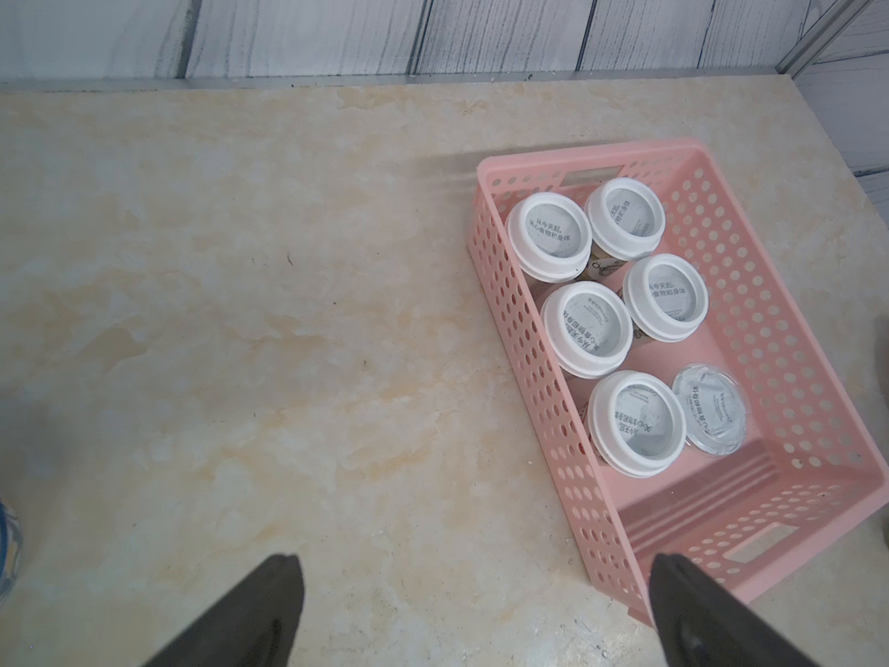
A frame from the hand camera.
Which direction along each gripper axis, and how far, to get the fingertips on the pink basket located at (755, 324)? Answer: Right 0.276 meters, down 0.051 meters, forward 0.261 meters
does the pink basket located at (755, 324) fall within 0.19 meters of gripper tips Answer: No
